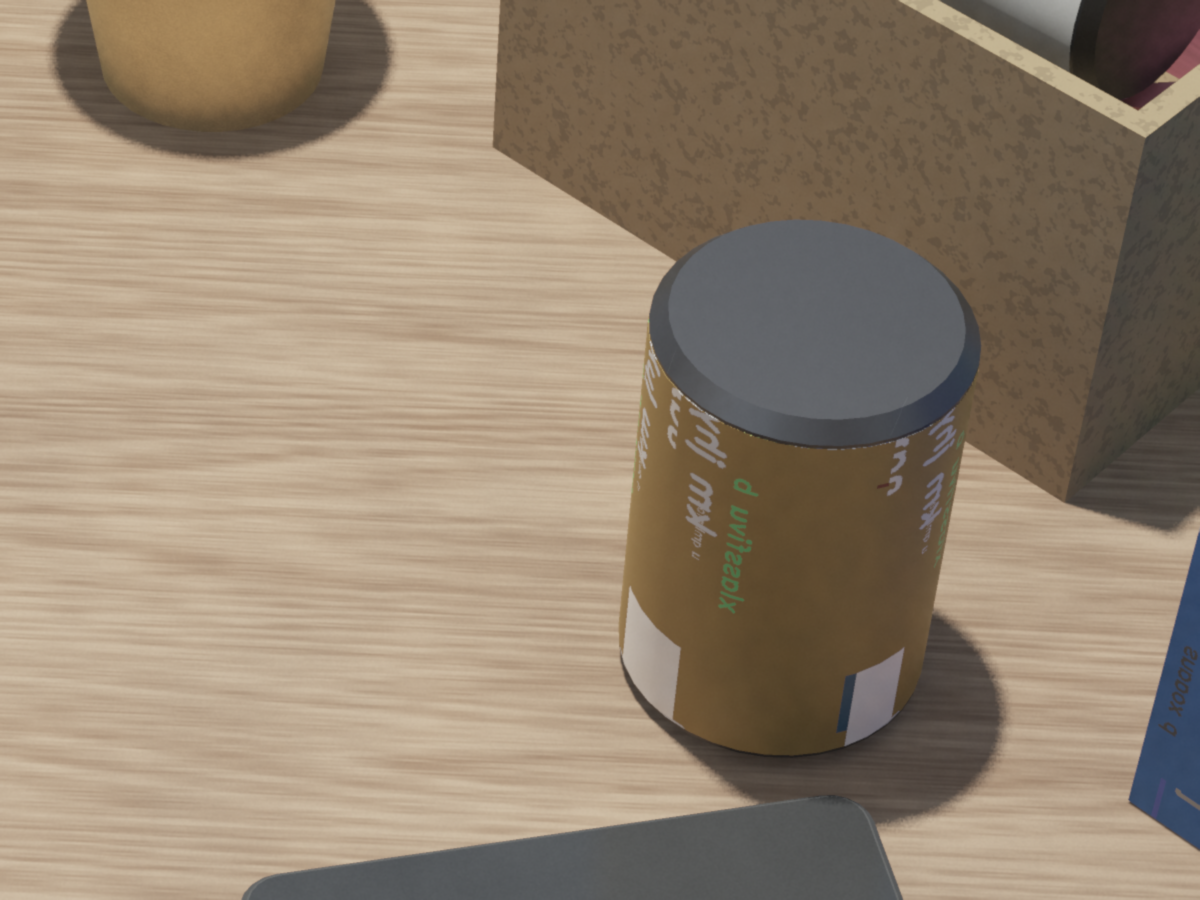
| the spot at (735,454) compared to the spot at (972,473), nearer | spot at (735,454) |
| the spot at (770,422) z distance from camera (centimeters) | 73.2 |
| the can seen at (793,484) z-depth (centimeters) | 73.9 |
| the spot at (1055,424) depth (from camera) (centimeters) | 86.2 |
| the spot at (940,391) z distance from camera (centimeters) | 74.1 |
